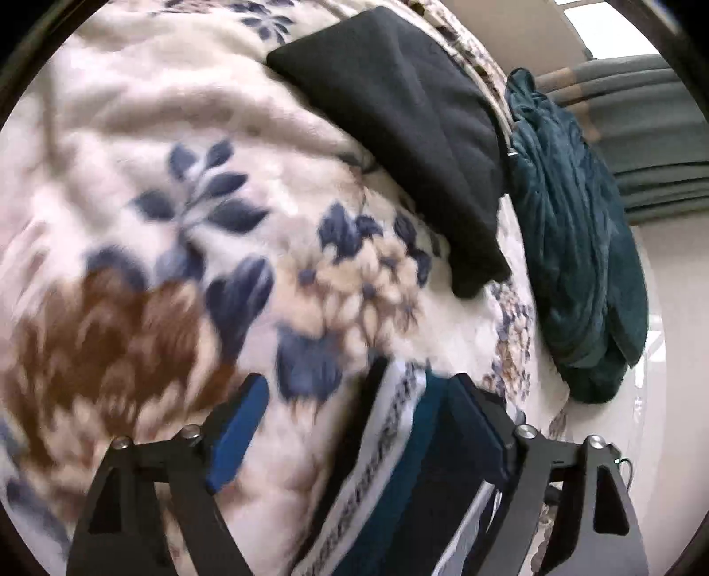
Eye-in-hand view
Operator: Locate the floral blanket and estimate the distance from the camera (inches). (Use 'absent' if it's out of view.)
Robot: x=185, y=177, 4 inches
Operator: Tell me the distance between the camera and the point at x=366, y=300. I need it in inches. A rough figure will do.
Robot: 6 inches
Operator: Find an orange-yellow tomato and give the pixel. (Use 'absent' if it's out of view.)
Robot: absent
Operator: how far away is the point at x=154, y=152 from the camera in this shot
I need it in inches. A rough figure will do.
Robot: 3 inches
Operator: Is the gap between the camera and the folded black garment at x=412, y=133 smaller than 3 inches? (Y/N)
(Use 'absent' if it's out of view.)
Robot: N
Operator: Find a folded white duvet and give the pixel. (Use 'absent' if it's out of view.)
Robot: absent
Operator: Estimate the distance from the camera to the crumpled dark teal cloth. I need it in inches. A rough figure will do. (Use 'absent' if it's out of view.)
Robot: 13 inches
